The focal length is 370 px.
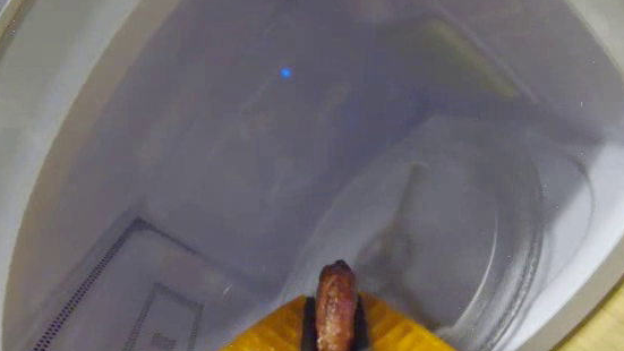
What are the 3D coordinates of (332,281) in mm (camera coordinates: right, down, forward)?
(8, 46, 131)

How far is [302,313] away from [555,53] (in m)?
0.15

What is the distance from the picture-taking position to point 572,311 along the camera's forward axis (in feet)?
0.40

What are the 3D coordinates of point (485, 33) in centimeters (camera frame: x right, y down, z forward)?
(7.9, -7.3, 13.9)

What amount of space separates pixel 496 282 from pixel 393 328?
0.249ft

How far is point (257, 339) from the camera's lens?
0.352ft

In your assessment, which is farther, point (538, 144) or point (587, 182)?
point (538, 144)

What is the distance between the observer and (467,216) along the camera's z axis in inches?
7.97

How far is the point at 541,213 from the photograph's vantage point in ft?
0.52

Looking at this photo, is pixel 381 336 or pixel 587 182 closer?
pixel 381 336

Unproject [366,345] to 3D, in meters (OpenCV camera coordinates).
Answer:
(0.017, 0.061, 0.101)

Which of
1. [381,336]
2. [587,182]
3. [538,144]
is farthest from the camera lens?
[538,144]

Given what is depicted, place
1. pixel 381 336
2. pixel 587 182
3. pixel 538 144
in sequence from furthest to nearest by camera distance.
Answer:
pixel 538 144 > pixel 587 182 > pixel 381 336

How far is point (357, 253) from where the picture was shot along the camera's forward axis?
27.0cm

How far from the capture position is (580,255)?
0.12 m

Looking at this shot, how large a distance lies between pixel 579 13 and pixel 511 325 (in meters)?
0.15

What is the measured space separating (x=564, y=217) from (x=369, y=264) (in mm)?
140

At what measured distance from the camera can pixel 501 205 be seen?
18.5 centimetres

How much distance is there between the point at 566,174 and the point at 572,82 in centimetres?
6.1

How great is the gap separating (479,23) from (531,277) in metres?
0.14

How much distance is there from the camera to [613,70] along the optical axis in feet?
0.30

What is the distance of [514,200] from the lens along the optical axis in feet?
0.58
